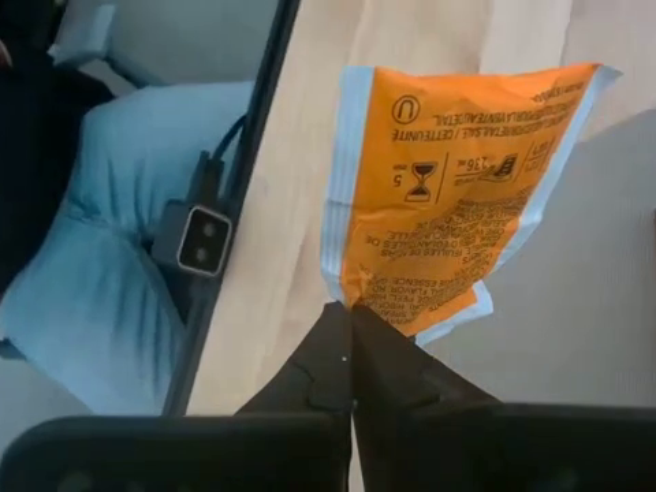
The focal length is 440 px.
Q1. Find the distance between the surface at (2,438) and the camera.
A1. 1538 millimeters

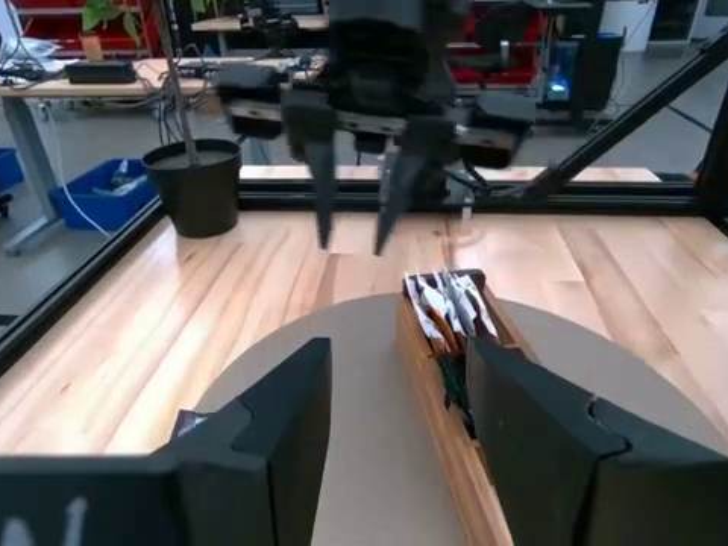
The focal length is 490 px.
Q2. Find the distance between the surface at (630,125) and the camera.
A2. 584 millimeters

